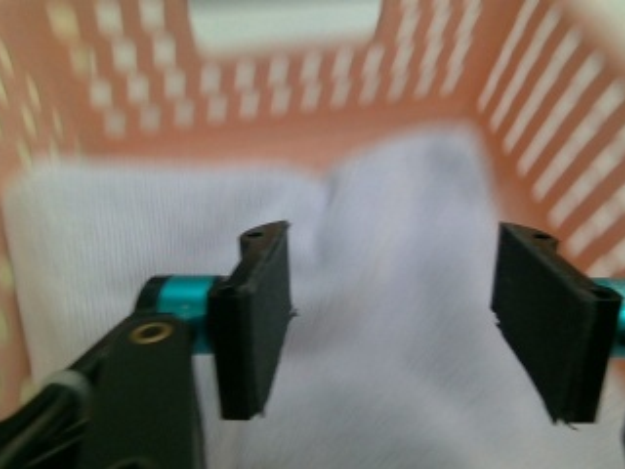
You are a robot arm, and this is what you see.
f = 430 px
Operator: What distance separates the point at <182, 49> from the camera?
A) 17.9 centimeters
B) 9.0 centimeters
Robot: A
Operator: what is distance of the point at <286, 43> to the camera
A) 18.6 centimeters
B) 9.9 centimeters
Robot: A
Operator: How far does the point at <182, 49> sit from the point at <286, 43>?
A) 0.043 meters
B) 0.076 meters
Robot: A
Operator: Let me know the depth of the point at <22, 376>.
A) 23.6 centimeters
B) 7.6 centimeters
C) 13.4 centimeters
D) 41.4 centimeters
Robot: C
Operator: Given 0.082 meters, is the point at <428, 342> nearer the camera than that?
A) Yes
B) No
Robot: B
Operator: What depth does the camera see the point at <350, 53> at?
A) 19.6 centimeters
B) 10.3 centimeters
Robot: A
